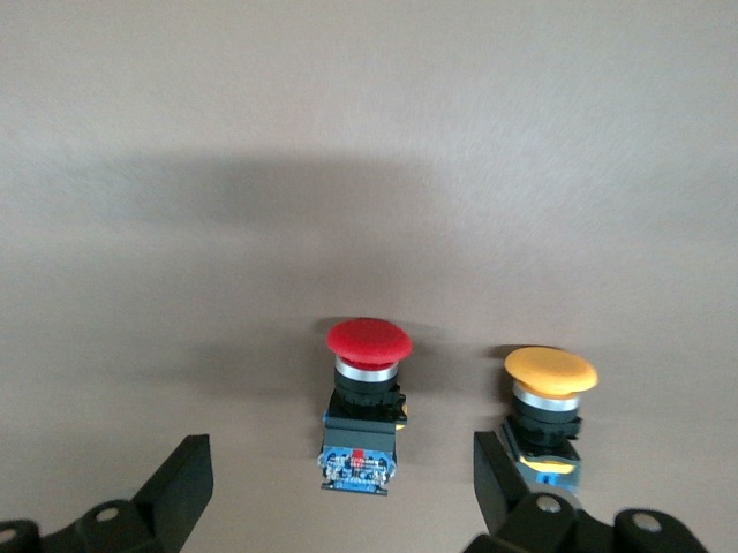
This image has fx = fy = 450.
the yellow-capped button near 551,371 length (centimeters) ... 3.8
